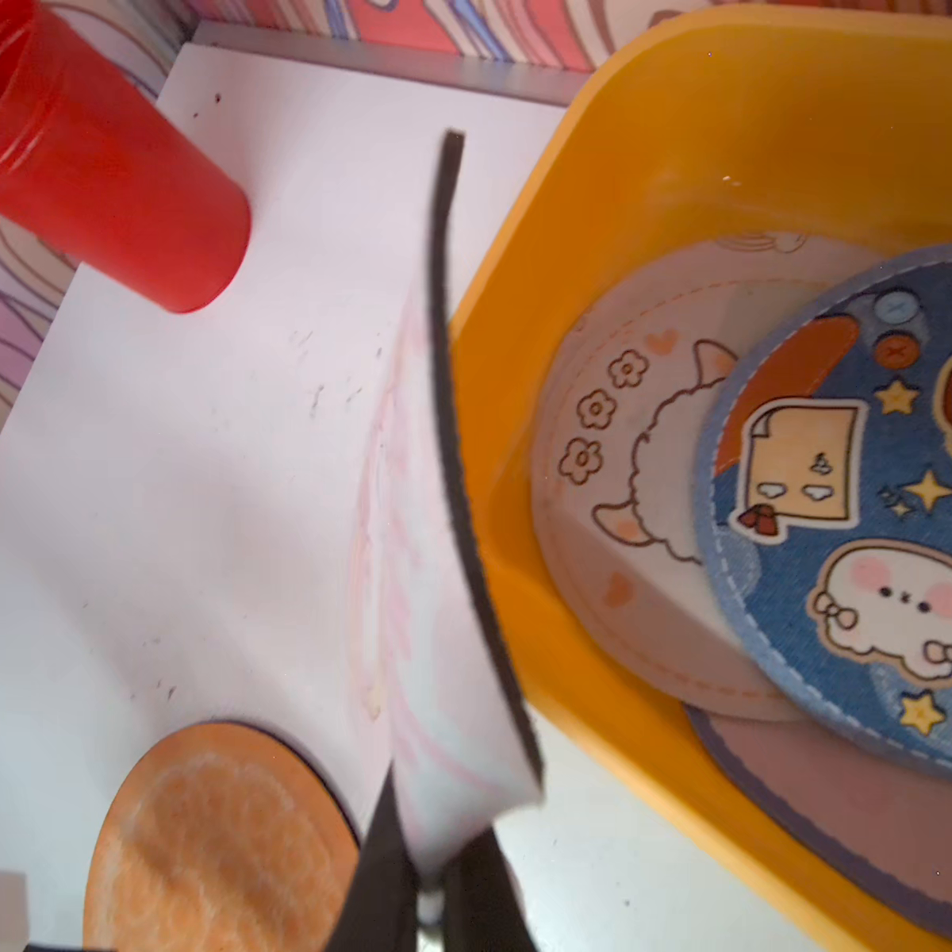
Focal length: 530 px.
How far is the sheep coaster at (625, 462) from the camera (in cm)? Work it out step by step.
True span ≈ 20.0 cm
Edge pixels: (651, 685), (724, 239)
Span in the image = √((724 − 651)² + (685 − 239)²) = 452 px
Distance from the camera = focal length × true span / span in the image = 530 × 20.0 / 452 = 23.5 cm
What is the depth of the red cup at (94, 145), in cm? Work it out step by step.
True span ≈ 10.1 cm
Edge pixels: (36, 236), (134, 84)
Span in the image = √((134 − 36)² + (236 − 84)²) = 181 px
Distance from the camera = focal length × true span / span in the image = 530 × 10.1 / 181 = 29.6 cm
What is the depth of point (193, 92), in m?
0.46
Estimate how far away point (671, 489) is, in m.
0.24
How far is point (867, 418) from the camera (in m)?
0.20
